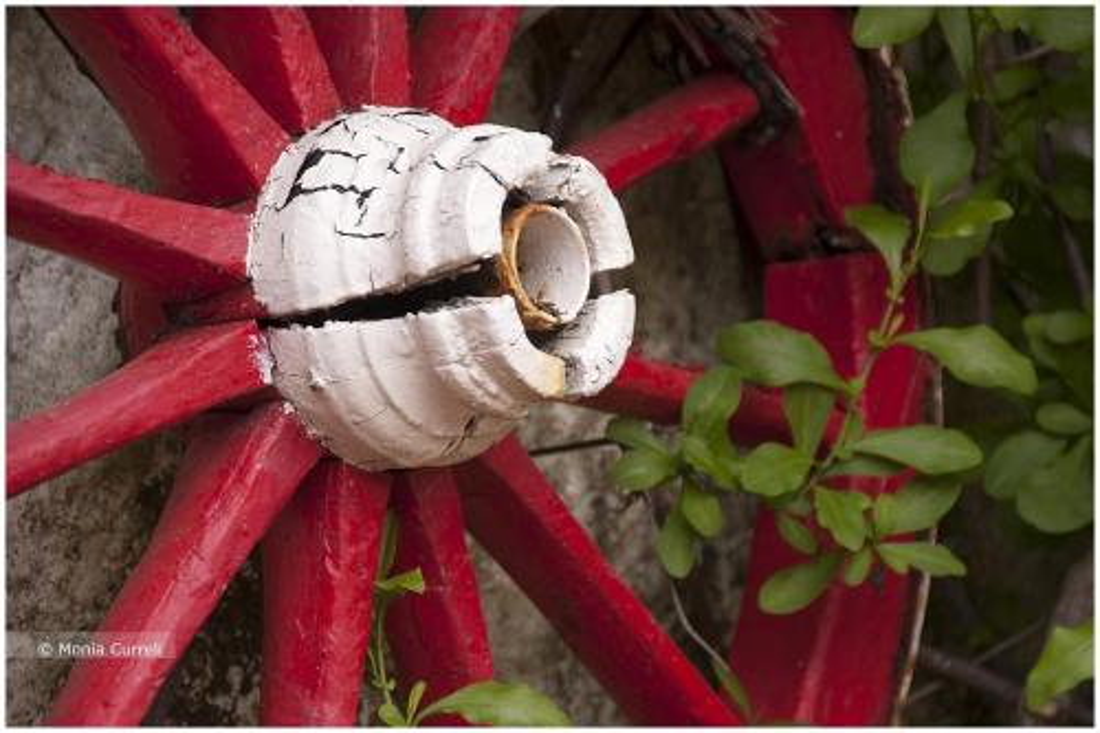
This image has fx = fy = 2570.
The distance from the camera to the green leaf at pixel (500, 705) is 1.5 m.
